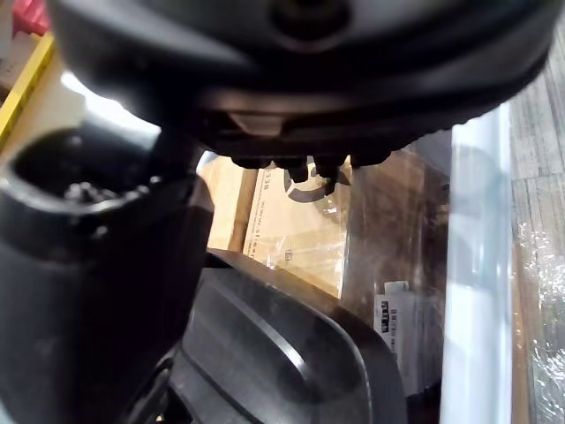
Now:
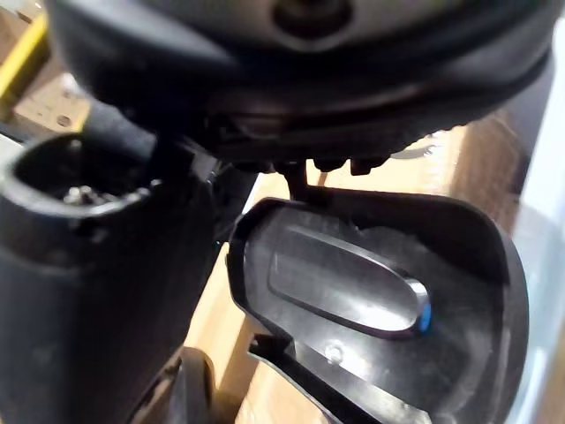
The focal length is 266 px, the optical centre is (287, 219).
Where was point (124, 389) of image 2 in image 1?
on the gripper
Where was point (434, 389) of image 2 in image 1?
out of view
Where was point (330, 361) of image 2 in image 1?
out of view
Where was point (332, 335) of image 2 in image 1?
out of view
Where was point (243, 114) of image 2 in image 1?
on the gripper
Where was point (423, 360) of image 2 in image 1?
out of view
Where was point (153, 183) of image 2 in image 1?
on the gripper
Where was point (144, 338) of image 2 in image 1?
on the gripper
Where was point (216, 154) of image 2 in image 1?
on the gripper
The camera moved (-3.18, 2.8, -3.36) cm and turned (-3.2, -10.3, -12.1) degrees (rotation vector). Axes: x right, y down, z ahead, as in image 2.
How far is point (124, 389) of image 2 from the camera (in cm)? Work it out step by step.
Same point in image 1: it moves with the camera, so can't triangulate
Depth by eye ≈ 6.2 cm
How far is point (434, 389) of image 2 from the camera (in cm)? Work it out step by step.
Same point in image 1: out of view, so can't triangulate
Depth by eye ≈ 12.5 cm
